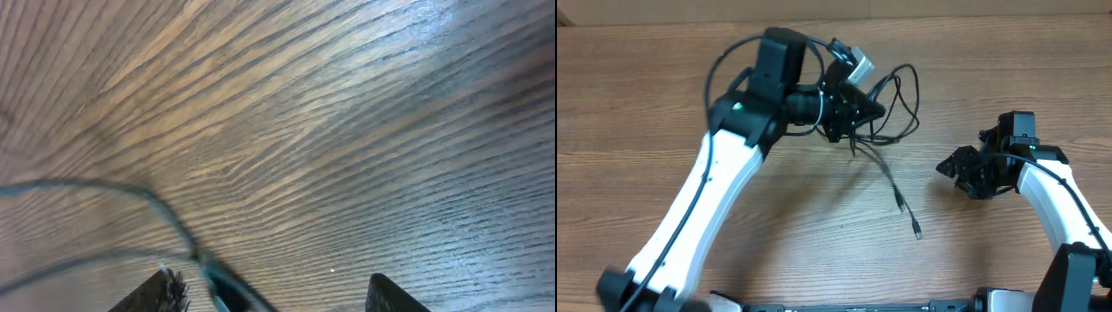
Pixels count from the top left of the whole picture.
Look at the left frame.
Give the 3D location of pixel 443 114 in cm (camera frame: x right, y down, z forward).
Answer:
(5.9, -1.5, 12.0)

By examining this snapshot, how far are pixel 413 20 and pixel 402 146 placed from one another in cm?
4.5

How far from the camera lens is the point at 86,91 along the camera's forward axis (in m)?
0.21

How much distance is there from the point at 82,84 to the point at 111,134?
3.5 cm

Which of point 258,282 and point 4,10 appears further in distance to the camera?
point 4,10

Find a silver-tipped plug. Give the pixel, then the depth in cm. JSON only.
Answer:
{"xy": [226, 304], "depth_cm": 22.1}

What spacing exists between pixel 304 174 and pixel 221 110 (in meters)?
0.05

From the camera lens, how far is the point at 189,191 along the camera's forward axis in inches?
7.76

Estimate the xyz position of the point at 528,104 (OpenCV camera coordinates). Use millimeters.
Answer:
(80, -16, 108)

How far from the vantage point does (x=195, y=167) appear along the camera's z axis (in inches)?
7.40

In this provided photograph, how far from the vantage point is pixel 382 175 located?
0.14 meters

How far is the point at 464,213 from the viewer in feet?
0.42

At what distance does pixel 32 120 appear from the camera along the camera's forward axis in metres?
0.25

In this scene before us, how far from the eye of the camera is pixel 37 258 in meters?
0.34

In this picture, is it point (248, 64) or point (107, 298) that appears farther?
point (107, 298)

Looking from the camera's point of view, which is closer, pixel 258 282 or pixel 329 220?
pixel 329 220

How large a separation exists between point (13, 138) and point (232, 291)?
0.719 ft

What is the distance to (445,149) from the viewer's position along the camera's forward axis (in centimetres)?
12.4
